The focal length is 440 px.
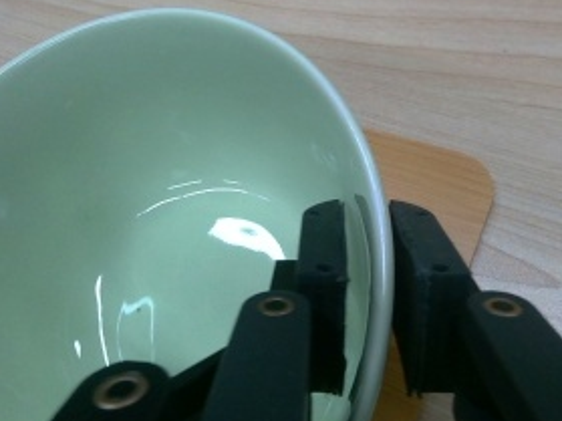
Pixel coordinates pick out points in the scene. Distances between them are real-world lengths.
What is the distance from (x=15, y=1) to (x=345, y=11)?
189 mm

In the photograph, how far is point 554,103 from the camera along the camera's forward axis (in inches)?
5.20

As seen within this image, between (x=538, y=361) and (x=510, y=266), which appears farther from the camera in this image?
(x=510, y=266)

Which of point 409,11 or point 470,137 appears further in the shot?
point 409,11

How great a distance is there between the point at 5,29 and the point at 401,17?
0.208 meters

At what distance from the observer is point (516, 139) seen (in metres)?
0.132

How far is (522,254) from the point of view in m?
0.121

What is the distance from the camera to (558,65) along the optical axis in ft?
0.445

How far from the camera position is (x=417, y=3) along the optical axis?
0.163 meters

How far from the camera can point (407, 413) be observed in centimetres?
11.5

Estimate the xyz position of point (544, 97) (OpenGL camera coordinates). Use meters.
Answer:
(0.086, 0.037, -0.134)

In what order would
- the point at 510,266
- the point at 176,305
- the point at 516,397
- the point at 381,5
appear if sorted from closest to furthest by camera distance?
the point at 516,397 < the point at 510,266 < the point at 176,305 < the point at 381,5

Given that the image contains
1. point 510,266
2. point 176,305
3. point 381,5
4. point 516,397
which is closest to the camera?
point 516,397

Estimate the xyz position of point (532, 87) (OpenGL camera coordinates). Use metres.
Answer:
(0.083, 0.041, -0.136)

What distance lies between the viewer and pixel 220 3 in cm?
19.8

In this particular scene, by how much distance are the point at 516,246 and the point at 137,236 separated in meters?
0.124

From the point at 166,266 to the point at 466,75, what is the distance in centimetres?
12.2

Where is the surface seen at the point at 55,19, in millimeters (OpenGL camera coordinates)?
(-114, 97, -234)

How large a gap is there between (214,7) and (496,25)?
120 mm

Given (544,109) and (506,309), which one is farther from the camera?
(544,109)

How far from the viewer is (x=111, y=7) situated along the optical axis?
223mm

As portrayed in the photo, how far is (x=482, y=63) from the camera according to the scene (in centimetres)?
14.5

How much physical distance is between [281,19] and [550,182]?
0.123 meters
